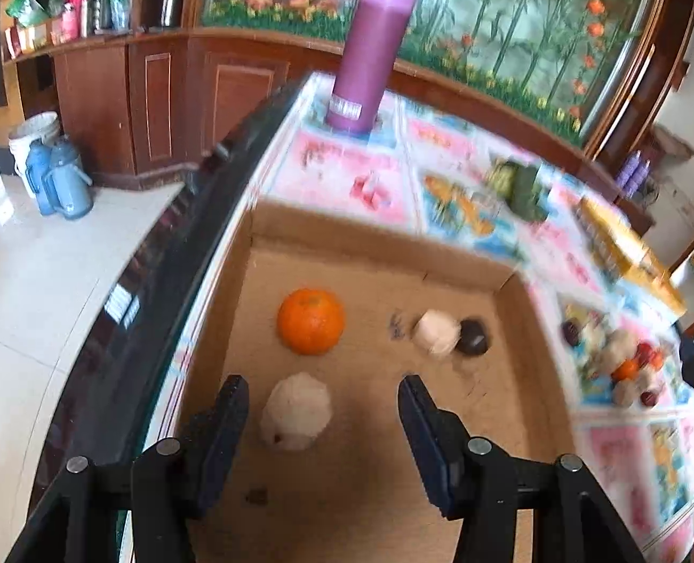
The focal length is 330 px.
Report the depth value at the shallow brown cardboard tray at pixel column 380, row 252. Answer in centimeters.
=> 22.3 cm
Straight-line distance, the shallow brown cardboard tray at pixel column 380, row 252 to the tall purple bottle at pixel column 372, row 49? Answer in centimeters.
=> 25.5 cm
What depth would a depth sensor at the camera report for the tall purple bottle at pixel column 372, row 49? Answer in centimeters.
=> 30.2 cm
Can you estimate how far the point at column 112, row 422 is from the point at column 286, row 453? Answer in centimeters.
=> 9.0 cm
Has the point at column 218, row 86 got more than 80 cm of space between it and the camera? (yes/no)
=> yes
